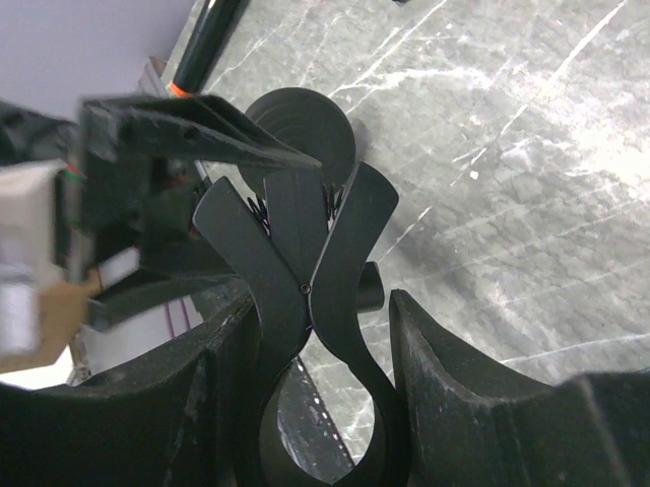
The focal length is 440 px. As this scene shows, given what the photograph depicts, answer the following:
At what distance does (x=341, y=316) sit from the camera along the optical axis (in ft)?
0.379

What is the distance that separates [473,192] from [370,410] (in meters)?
0.213

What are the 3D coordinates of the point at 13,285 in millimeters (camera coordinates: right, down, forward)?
(-116, 16, 168)

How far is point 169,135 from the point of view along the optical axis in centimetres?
20.7

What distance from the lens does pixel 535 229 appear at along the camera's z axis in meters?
0.303

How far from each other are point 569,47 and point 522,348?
0.212 metres

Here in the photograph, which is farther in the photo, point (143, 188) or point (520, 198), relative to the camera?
point (520, 198)

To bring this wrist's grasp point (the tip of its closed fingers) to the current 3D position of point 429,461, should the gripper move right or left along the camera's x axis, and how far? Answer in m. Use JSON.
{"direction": "right", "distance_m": 0.018}

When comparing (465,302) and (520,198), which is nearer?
(520,198)

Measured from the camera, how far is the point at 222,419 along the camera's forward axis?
98mm

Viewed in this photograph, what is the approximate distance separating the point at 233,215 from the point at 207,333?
32mm

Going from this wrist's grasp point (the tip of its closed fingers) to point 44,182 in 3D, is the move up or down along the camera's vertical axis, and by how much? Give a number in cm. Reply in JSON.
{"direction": "up", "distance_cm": 4.6}

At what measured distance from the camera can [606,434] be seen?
30mm

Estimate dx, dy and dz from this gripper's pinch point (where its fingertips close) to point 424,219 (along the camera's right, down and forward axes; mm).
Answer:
(82, -38, 217)

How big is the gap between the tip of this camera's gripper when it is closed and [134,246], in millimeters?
153

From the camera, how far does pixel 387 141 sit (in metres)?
0.396

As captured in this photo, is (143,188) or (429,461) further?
(143,188)

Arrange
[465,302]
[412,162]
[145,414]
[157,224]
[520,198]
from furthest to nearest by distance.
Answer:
[412,162] > [465,302] > [520,198] > [157,224] > [145,414]

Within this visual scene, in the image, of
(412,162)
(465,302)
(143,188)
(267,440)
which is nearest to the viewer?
(267,440)

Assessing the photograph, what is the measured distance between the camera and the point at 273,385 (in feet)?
0.382

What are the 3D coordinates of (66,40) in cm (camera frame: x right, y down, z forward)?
(-37.7, -29.7, 65.3)

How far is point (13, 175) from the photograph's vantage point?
203 mm

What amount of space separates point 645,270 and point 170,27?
722 millimetres

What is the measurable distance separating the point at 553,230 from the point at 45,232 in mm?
297

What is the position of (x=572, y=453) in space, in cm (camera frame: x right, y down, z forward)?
(2.0, 1.7, 3.4)

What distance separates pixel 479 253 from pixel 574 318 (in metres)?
0.079

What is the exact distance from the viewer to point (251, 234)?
11.7 cm
